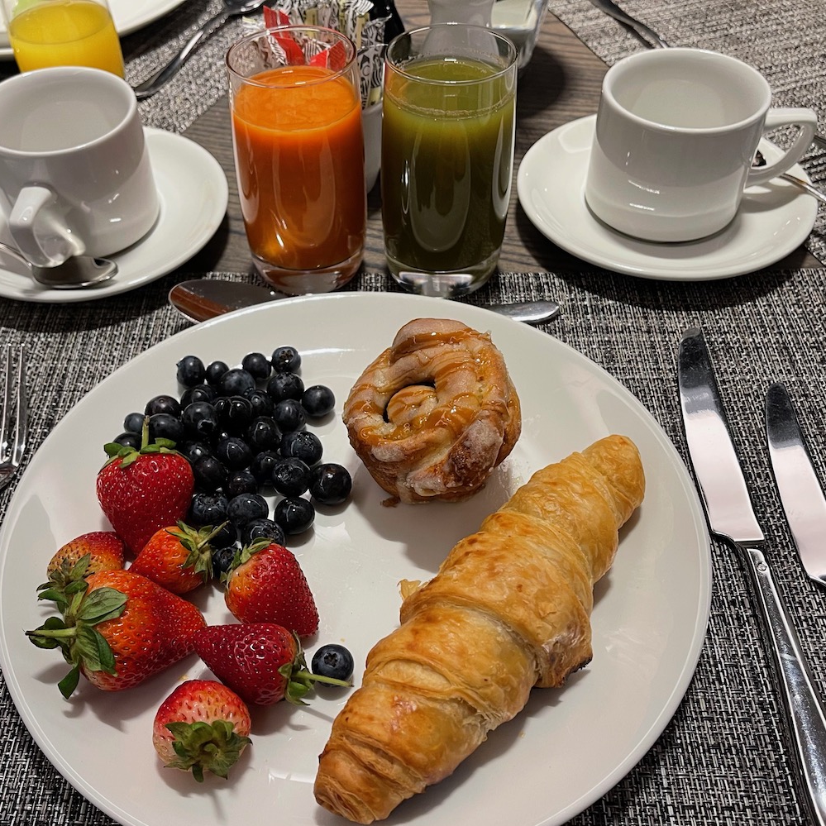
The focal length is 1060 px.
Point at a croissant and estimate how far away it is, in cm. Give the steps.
Position in the image: (482, 632)
Opposite edges: (336, 811), (634, 446)
Apparent size = √((634 − 336)² + (811 − 446)²) = 471 px
Physical size ≈ 16.0 cm
Depth = focal length × physical size / apparent size = 1060 × 16.0 / 471 = 36.0 cm
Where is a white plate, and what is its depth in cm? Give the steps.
Position in the image: (364, 612)
Opposite edges: (2, 656), (706, 577)
Apparent size = √((706 − 2)² + (656 − 577)²) = 708 px
Physical size ≈ 25.6 cm
Depth = focal length × physical size / apparent size = 1060 × 25.6 / 708 = 38.3 cm
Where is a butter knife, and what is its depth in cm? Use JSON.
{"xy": [775, 622], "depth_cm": 40.1}
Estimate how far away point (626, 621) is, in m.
0.392
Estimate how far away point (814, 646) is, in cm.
40.0
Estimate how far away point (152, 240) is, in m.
0.577
